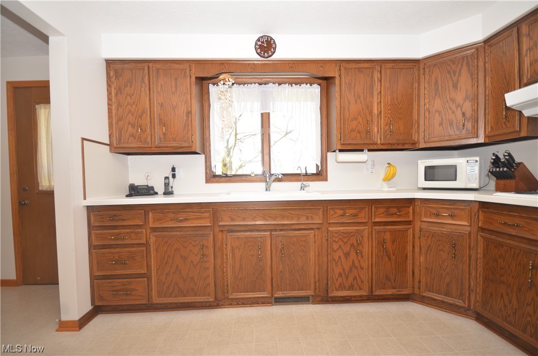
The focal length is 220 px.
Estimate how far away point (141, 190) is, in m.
2.06
